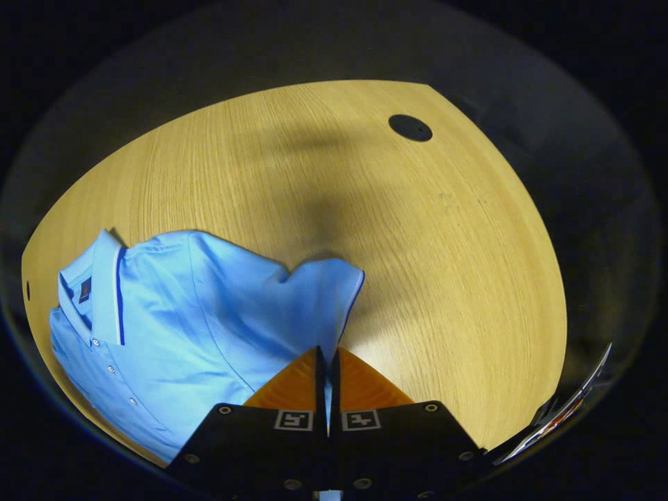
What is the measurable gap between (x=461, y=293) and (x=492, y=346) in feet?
0.259

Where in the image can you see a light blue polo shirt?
[177,328]

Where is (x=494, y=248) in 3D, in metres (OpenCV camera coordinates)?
(0.165, -0.003, 0.186)

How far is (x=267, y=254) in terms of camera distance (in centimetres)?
16.7

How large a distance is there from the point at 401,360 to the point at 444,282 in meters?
0.081

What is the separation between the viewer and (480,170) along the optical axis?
8.44 inches

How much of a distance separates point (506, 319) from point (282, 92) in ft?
1.349

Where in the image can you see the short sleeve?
(322,292)

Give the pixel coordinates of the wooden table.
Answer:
[434,243]

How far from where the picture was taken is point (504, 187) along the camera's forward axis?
8.34 inches

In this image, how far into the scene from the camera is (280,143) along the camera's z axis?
19.8 centimetres

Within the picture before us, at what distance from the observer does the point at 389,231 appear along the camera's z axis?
0.593 feet

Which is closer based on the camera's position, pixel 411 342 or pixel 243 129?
pixel 411 342

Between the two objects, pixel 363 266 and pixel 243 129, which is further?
pixel 243 129

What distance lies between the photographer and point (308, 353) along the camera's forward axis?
12.8cm

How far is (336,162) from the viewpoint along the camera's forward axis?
196 millimetres

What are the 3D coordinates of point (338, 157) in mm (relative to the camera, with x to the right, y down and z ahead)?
(5, -102, 198)

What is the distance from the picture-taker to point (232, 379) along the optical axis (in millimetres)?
131

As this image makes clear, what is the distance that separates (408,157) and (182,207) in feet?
0.763

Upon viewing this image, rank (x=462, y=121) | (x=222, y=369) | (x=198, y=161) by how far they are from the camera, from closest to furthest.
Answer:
(x=222, y=369) < (x=198, y=161) < (x=462, y=121)
